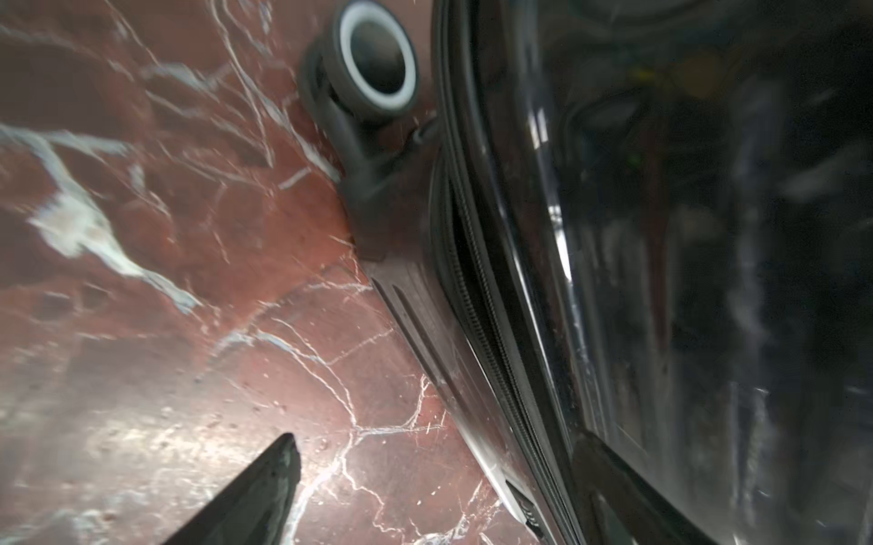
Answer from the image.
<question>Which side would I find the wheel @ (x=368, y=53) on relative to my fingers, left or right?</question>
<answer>Left.</answer>
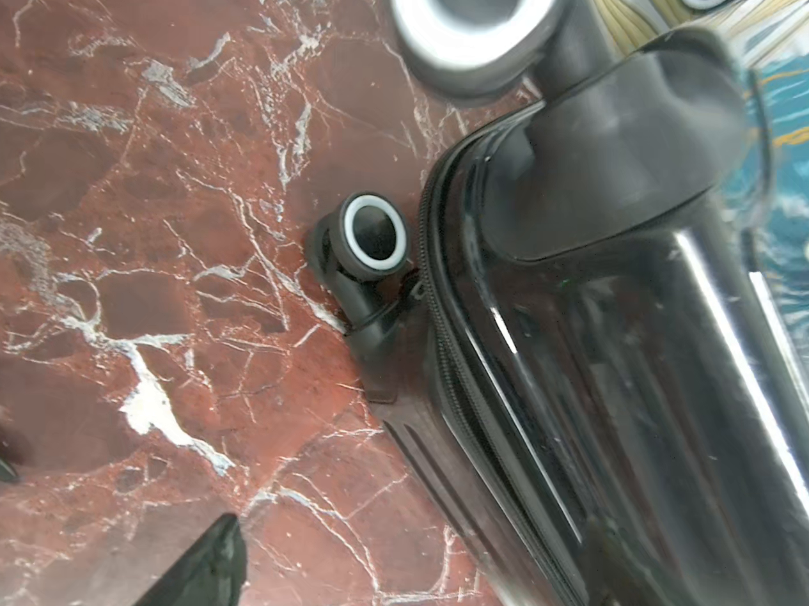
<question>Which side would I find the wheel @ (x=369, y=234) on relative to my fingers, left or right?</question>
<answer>Left.</answer>
